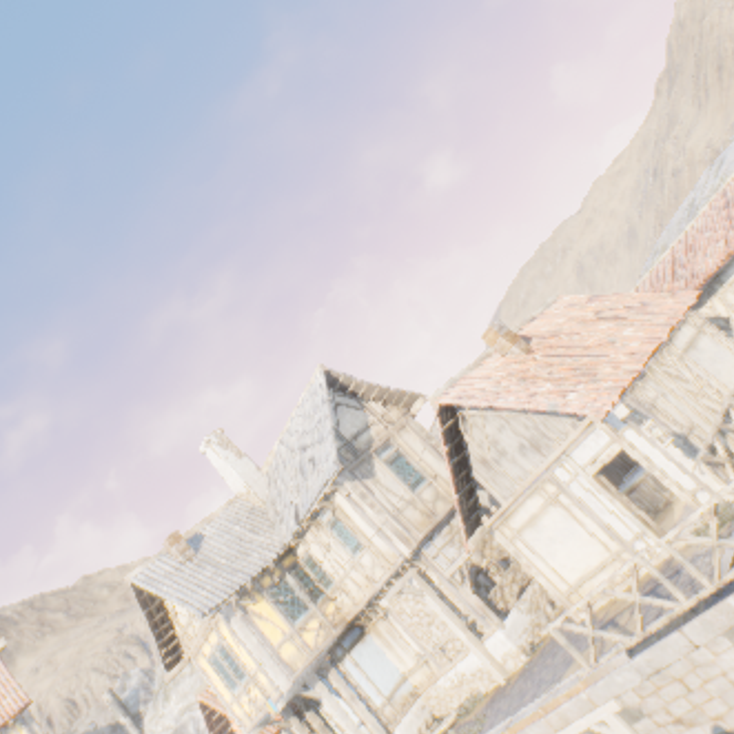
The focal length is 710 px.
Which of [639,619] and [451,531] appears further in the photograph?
[451,531]

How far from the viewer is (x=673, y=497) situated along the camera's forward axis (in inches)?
824

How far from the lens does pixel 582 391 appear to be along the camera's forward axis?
54.9 ft

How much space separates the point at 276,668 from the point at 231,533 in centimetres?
494

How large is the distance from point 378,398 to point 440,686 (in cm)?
881

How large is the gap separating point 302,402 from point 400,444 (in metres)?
3.63

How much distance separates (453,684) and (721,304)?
14.2m

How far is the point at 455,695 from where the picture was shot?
23.8 metres

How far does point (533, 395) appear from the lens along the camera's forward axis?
17.0 meters

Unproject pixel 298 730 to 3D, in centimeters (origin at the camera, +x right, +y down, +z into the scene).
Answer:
(-239, 1148, 2568)

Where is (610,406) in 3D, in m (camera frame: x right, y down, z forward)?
(5.09, 0.66, 15.82)

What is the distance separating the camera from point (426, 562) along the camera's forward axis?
885 inches

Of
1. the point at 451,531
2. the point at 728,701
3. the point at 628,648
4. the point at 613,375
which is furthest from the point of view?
the point at 451,531

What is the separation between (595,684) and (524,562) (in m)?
4.99

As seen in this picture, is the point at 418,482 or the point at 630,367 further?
the point at 418,482

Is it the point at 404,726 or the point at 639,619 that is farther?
the point at 404,726

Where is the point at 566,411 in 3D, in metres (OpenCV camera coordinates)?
(4.26, 0.78, 16.17)

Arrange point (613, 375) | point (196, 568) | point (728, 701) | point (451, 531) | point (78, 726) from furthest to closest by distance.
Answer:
point (78, 726) > point (196, 568) > point (451, 531) > point (613, 375) > point (728, 701)

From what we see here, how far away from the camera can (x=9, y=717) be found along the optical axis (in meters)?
26.2

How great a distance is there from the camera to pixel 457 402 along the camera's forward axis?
17795mm

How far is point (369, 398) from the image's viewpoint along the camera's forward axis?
25.2 metres

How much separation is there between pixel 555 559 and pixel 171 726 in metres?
53.6

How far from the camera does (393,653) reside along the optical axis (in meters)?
25.3
